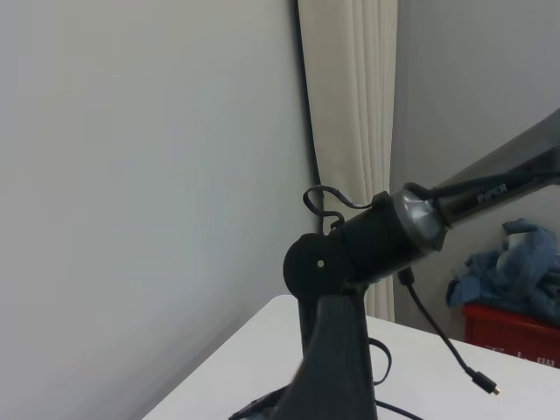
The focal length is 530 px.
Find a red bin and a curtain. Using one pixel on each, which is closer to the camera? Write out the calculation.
Red bin: at (517, 332), depth ≈ 155.6 cm
Curtain: at (349, 106), depth ≈ 126.7 cm
Depths: 126.7 < 155.6
Answer: curtain
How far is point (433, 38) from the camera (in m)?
1.36
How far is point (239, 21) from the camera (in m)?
1.04
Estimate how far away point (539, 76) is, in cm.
126.3
